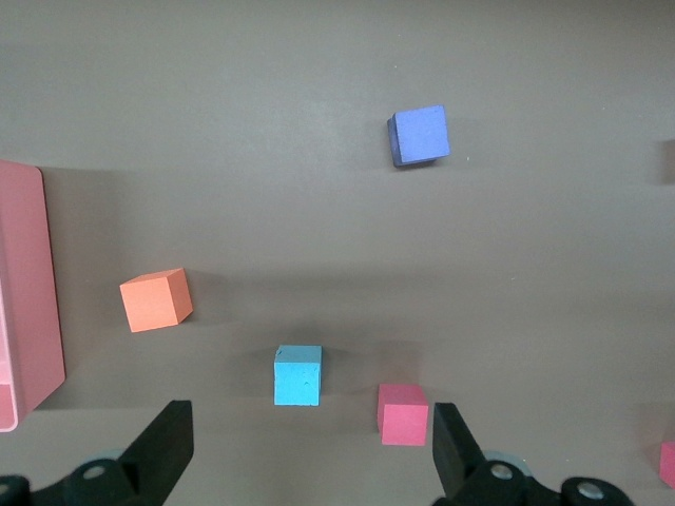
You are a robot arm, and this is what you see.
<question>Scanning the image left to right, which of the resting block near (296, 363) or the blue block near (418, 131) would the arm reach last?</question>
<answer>The blue block</answer>
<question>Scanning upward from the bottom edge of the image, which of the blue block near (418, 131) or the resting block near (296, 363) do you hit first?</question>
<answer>The resting block</answer>
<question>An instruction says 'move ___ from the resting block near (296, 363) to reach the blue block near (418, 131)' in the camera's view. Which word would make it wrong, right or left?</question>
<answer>Left</answer>
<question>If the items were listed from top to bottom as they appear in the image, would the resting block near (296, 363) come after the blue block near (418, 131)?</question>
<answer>Yes</answer>
